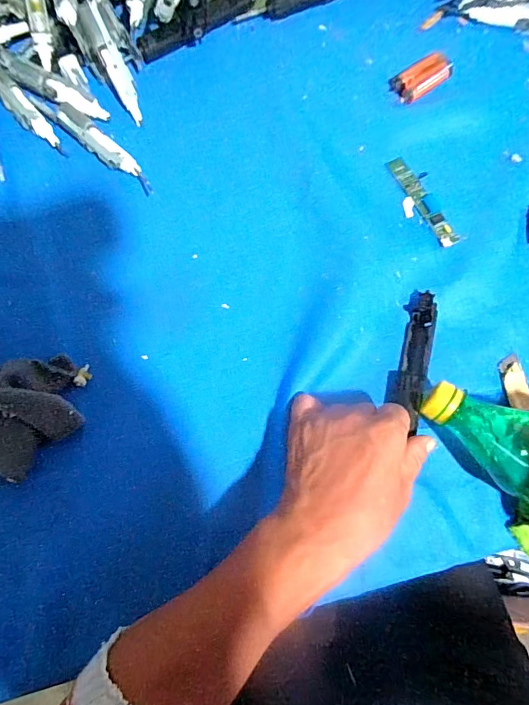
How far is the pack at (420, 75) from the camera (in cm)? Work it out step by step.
Edge pixels: (396, 95), (448, 59)
Real size ≈ 6.0 cm
Size in the image = sqrt((448 - 396)^2 + (95 - 59)^2) = 63 px
Focal length ≈ 420 px
Depth = focal length * real size / size in the image = 420 * 6.0 / 63 = 40.0 cm
